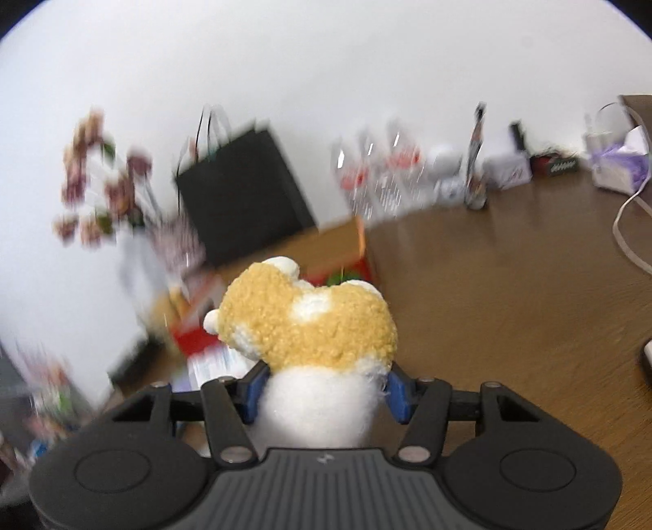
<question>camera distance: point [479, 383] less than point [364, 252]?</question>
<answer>Yes</answer>
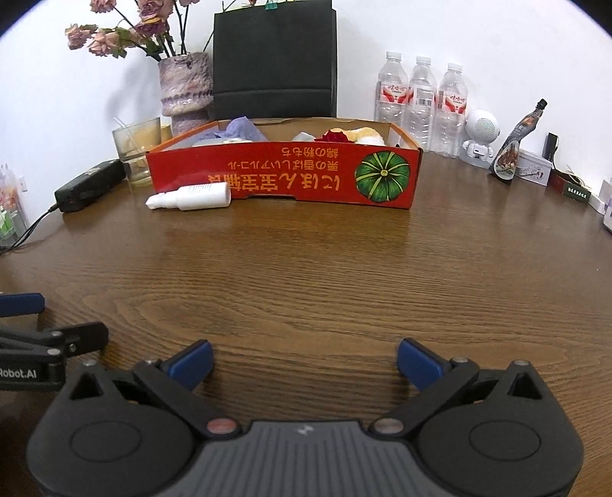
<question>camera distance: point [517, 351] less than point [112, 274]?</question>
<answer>Yes</answer>
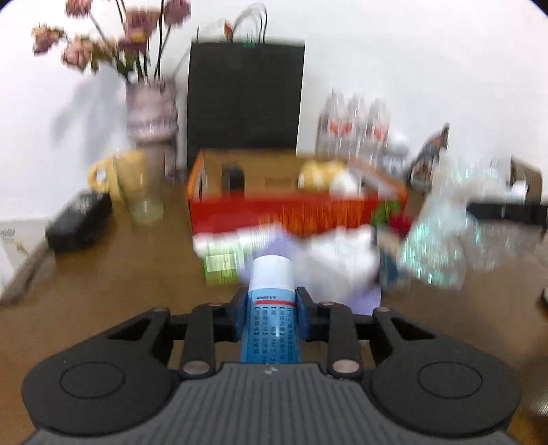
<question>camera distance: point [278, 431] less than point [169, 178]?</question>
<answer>Yes</answer>
